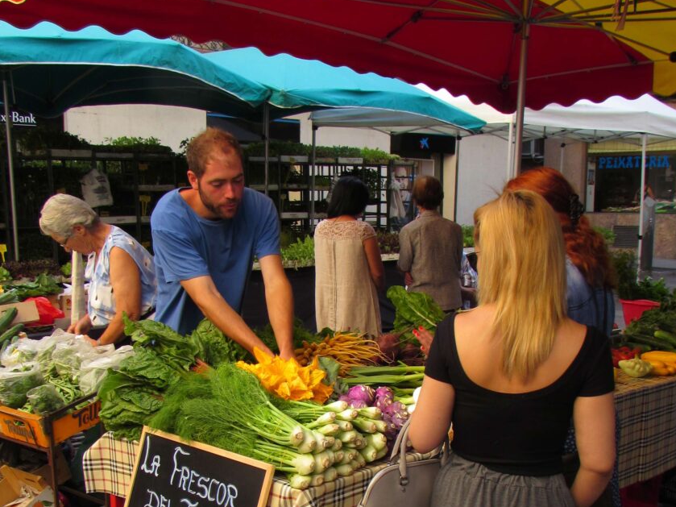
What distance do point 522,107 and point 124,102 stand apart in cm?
692

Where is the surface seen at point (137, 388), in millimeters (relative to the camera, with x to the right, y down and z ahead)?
(-809, 547, 2765)

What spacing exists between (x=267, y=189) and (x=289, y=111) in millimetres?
1291

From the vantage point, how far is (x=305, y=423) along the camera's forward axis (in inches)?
94.7

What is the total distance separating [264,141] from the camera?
8.97 meters

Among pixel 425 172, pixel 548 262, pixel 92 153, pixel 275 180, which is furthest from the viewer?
pixel 425 172

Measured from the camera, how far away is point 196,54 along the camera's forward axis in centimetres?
673

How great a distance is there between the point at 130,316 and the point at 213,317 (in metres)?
1.23

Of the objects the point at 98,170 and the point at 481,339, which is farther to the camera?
the point at 98,170

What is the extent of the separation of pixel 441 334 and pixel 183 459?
44.9 inches

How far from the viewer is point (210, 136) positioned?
3.09 meters

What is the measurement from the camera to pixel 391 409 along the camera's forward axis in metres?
2.71

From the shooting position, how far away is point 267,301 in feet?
11.0

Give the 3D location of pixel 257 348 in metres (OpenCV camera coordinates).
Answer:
(-0.34, 0.41, 2.91)

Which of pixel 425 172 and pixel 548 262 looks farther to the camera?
pixel 425 172

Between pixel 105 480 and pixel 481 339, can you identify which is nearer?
pixel 481 339

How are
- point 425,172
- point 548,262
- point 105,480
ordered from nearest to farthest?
point 548,262 < point 105,480 < point 425,172

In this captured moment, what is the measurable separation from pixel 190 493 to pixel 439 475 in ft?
3.13

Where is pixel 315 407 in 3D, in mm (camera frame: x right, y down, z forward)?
(-82, 565, 2493)

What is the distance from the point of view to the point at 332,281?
18.2 ft

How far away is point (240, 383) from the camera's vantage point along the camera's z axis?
8.14ft

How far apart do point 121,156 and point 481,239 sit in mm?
7130

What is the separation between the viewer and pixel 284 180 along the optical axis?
379 inches
